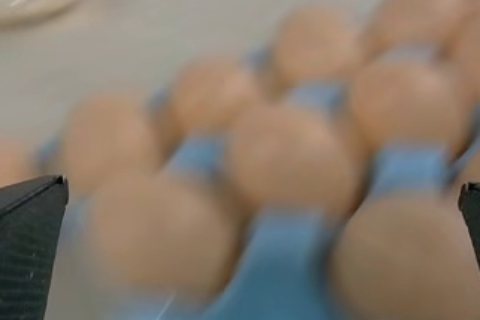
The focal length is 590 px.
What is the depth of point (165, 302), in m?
0.148
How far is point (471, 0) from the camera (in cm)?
24.3
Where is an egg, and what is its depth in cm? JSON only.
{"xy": [109, 136], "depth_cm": 19.4}
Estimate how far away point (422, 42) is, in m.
0.227
